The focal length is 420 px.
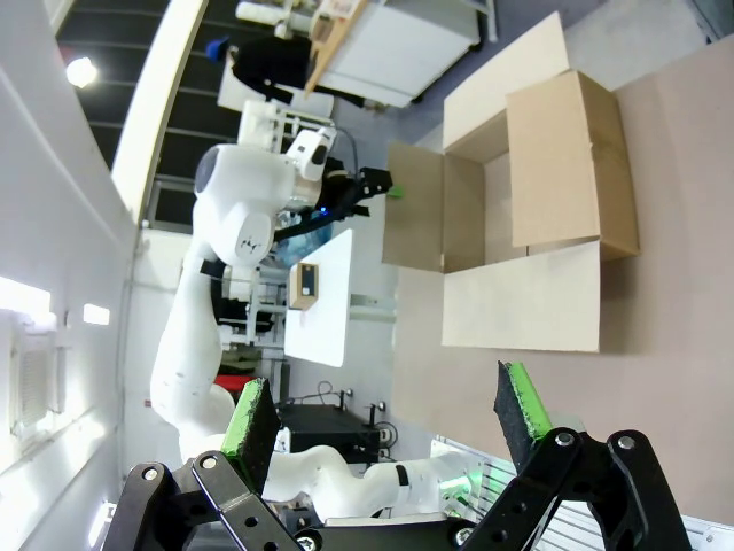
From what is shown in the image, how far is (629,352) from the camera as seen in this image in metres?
0.51

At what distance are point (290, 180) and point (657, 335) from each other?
552 mm

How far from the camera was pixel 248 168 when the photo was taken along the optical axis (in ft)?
1.76

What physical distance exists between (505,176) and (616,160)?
0.34 metres

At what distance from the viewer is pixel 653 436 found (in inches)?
17.07

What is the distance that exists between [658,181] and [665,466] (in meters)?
0.39

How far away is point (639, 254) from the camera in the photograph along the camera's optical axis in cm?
50.3

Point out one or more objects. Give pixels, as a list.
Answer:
- box (551, 171)

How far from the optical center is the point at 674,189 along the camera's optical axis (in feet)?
1.45

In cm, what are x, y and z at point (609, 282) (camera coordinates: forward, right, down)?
(55.6, 37.7, -0.8)

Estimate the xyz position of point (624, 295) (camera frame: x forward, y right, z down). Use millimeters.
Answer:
(528, 386, 10)

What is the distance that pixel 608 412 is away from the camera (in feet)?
1.72

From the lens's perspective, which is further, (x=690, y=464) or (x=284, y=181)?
(x=284, y=181)

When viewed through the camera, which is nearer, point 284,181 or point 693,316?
point 693,316

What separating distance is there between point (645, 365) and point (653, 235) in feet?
0.59

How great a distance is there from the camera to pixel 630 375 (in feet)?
1.63

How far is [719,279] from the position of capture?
36.9 centimetres
